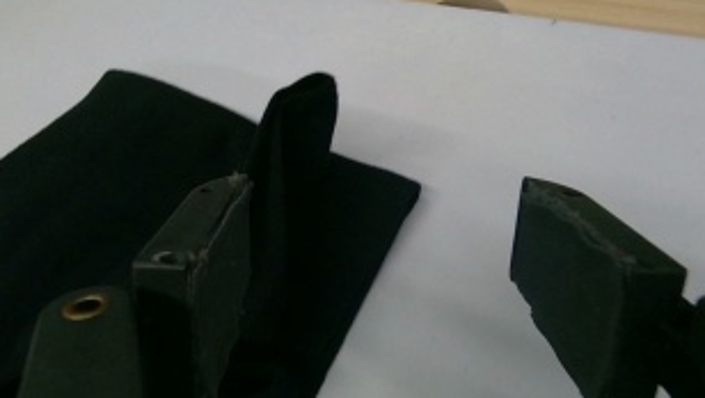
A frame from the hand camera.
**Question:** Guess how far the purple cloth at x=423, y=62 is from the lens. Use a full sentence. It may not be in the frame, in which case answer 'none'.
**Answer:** none

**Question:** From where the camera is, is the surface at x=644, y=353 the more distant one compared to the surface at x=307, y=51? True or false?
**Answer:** false

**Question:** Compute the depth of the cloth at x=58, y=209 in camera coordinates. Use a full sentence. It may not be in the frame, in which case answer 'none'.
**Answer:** The camera sees the cloth at x=58, y=209 at a depth of 8.9 in.

